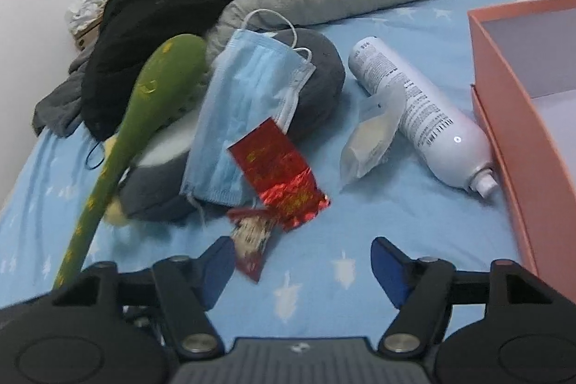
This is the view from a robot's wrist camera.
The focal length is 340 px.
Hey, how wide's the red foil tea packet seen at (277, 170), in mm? about 56 mm
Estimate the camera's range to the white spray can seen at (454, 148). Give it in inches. about 10.5 in
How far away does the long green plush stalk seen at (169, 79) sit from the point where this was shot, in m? about 0.322 m
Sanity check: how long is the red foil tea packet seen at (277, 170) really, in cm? about 10.1 cm
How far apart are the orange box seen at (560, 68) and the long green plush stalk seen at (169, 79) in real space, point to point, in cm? about 41.0 cm
